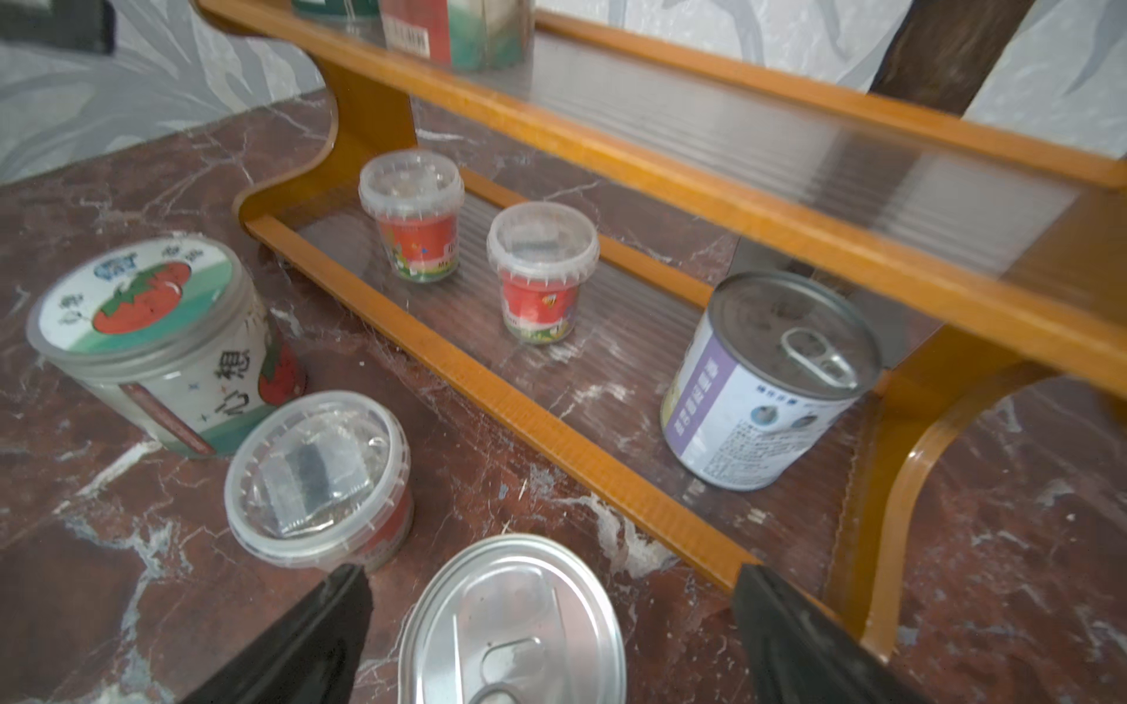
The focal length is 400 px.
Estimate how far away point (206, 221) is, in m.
0.369
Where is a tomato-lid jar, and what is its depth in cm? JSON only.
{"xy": [153, 341], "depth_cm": 17.4}
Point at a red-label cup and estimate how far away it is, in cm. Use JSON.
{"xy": [410, 219], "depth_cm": 25.9}
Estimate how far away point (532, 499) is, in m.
0.227
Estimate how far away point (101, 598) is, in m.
0.186
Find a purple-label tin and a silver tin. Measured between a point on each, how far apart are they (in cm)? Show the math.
Purple-label tin: pixel (768, 377), depth ≈ 16.2 cm
Silver tin: pixel (512, 622), depth ≈ 14.1 cm
Gap across the image ≈ 13.0 cm
Depth gap = 16.2 − 14.1 = 2.1 cm
Straight-line distance = √(gap across the image² + depth gap²) = √(13.0² + 2.1²) = 13.2 cm
